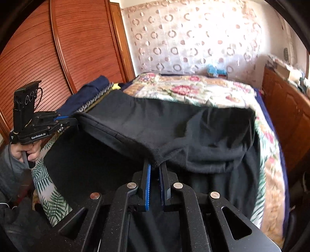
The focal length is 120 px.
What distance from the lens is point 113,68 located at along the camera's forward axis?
118.9 centimetres

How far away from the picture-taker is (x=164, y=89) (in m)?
1.166

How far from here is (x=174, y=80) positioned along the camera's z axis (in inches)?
51.60

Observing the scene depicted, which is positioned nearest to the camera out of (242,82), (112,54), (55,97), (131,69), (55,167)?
(55,167)

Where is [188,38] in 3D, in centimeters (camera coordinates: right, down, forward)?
(55.6, -150.1, 142.3)

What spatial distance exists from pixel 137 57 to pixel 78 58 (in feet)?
5.158

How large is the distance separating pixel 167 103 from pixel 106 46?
1.152m

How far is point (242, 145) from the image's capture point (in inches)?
7.77

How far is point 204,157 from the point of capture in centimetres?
19.6

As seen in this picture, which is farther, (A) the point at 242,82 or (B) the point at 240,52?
(A) the point at 242,82

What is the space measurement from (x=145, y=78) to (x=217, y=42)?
1254 mm

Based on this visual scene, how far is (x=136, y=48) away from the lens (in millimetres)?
1909

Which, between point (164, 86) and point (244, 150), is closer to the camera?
point (244, 150)

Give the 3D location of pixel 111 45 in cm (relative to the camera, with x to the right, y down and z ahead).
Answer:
(-44.7, -98.9, 104.0)

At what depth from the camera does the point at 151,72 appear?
215.3cm

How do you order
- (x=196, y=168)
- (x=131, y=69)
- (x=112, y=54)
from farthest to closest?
1. (x=131, y=69)
2. (x=112, y=54)
3. (x=196, y=168)

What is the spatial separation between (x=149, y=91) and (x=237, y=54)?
1497 mm

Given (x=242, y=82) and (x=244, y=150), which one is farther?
(x=242, y=82)

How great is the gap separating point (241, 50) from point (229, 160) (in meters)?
1.972

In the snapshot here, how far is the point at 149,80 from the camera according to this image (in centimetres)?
137.2

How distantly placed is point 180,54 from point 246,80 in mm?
1147

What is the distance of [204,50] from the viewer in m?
1.457

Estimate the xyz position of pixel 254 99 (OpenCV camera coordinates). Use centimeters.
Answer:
(97.7, -35.7, 85.6)
